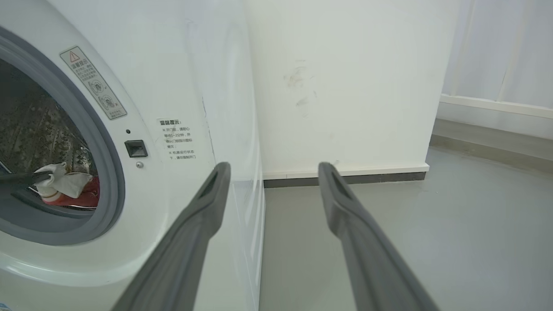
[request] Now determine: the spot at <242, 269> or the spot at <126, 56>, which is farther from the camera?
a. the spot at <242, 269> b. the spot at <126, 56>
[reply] a
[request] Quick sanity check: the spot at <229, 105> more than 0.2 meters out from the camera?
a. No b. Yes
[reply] b
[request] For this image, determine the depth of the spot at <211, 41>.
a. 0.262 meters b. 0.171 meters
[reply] a
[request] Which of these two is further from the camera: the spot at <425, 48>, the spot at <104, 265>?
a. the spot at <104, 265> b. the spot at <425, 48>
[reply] b
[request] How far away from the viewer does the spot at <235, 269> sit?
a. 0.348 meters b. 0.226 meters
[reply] a
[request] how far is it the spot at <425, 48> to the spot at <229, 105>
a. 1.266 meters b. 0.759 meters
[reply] b
